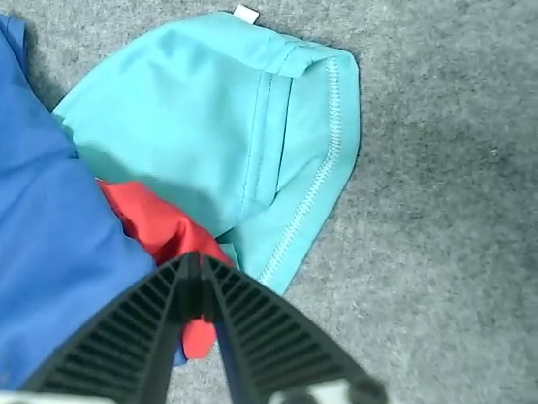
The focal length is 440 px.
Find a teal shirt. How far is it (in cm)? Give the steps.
Position in the image: (222, 111)
Endpoints: (122, 49), (341, 191)
Size in the image = √((341 - 122)² + (191 - 49)²) = 261 px
Physical size ≈ 13.3 cm
Depth = focal length × physical size / size in the image = 440 × 13.3 / 261 = 22.4 cm
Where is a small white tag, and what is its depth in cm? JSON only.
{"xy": [243, 13], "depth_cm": 22.5}
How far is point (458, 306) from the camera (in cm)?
22.8
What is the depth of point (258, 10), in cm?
22.6
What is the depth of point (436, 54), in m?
0.22
